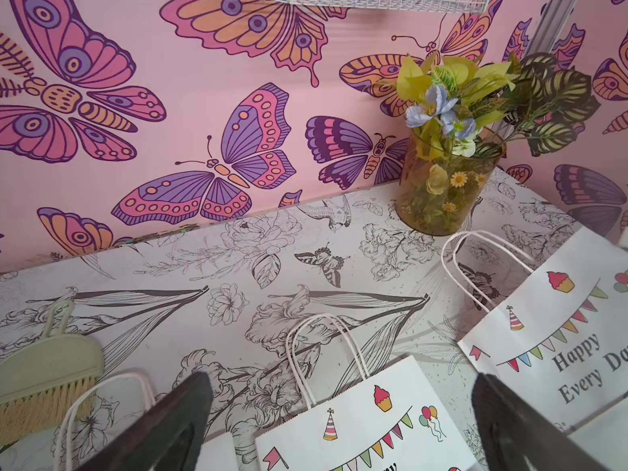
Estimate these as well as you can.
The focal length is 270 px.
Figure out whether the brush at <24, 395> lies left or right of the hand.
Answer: left
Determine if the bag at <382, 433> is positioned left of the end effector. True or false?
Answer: false
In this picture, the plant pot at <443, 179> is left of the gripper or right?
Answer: right
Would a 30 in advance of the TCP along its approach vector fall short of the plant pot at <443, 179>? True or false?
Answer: false
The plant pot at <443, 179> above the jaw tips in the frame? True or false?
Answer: true
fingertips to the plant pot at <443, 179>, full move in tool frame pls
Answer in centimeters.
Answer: right 16.4 cm; down 3.6 cm; forward 37.6 cm
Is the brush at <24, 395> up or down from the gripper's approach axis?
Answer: down
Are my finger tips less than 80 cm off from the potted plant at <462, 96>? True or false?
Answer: true
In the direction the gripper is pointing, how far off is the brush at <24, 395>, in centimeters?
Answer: 12.1 cm
